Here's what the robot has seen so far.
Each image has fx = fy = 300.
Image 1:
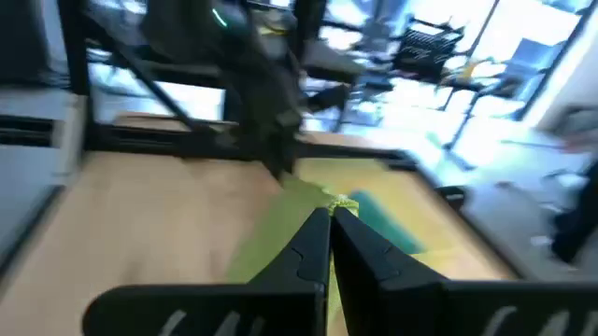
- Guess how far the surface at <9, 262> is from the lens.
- 34.7 centimeters.
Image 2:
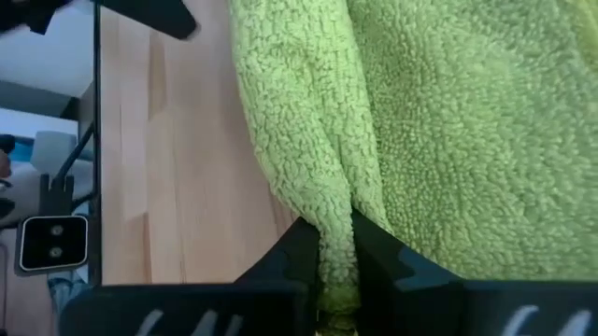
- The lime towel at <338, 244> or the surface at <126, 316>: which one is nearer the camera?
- The surface at <126, 316>.
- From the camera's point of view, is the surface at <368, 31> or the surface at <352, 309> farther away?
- The surface at <368, 31>.
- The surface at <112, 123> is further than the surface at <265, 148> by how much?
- 15.8 centimeters.
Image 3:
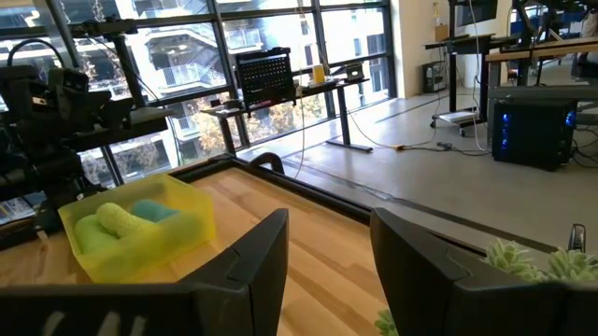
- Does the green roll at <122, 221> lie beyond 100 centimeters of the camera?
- Nope.
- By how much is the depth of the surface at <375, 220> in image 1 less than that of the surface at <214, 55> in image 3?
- 304.5 centimeters.
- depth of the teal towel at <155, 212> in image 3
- 50.7 centimeters.
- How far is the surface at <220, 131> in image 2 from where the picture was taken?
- 16.4 centimeters.
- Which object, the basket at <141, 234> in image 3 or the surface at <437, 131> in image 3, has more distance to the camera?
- The surface at <437, 131> in image 3.
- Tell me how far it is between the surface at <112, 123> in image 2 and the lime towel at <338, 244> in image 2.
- 25.2 centimeters.
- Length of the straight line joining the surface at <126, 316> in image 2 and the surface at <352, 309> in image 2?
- 6.0 centimeters.
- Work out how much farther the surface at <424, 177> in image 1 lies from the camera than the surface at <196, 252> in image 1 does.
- 36.5 centimeters.
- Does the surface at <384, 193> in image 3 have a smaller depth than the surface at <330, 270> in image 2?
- Nope.
